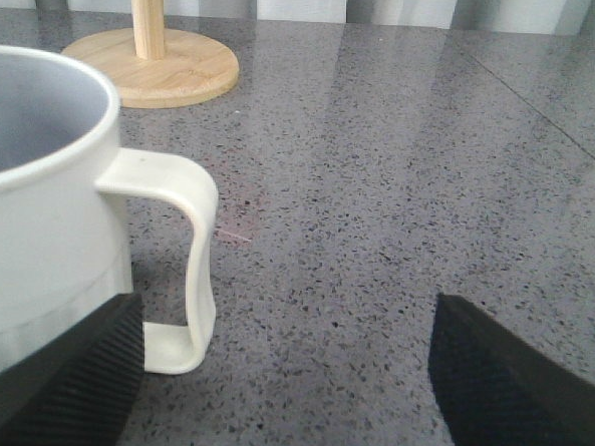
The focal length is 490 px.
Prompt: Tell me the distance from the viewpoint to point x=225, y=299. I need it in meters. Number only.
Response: 0.206

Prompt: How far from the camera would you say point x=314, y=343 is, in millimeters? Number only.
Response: 193

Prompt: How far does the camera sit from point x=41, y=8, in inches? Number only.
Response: 19.3

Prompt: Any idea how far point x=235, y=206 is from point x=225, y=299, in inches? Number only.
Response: 2.5

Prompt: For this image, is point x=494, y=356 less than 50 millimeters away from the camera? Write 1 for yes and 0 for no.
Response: 0

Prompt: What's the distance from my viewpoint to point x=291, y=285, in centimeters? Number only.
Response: 21.6

